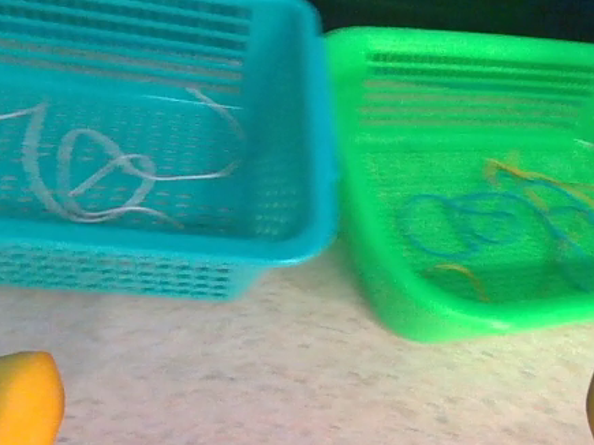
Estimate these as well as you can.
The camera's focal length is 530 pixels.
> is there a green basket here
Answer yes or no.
yes
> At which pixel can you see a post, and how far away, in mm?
not found
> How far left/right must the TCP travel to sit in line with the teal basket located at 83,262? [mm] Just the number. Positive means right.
-127
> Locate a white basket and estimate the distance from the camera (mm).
not in view
